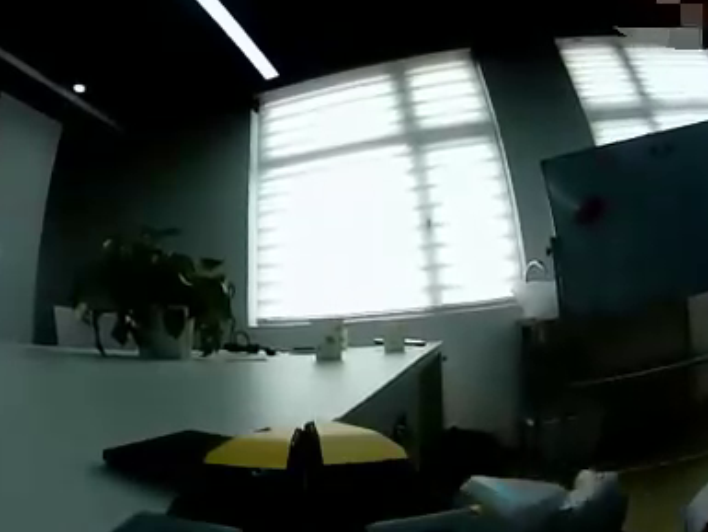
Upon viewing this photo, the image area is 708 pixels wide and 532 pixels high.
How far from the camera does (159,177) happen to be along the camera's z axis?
2.75 m

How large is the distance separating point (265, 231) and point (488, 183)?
4.793ft

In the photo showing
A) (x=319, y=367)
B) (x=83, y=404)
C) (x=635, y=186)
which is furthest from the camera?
(x=635, y=186)

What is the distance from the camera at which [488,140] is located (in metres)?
2.28

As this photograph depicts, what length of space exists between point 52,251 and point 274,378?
3.33 meters

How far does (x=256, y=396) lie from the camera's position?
0.971ft

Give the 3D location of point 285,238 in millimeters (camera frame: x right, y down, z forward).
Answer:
(-438, -177, 2478)

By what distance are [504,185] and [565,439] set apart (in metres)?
1.47

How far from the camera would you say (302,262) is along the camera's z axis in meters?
2.42

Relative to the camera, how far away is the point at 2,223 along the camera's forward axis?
1952mm

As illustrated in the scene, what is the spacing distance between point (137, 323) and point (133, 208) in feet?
7.88

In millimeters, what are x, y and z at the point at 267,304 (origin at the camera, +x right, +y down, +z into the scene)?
(-544, 249, 2422)

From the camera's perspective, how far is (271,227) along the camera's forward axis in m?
2.52

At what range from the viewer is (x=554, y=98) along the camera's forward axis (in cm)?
215.7

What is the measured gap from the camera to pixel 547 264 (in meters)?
2.03

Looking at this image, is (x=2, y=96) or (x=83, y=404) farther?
(x=2, y=96)

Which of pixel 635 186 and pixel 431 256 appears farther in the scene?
pixel 431 256

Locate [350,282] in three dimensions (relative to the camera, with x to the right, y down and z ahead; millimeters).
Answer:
(-21, 99, 2333)

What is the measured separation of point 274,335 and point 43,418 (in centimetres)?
223.6

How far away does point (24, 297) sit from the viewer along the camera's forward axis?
2.13 metres

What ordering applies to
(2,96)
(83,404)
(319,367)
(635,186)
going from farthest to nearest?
(2,96) > (635,186) > (319,367) > (83,404)

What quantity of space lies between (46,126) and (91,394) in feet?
11.07

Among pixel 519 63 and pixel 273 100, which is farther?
pixel 273 100
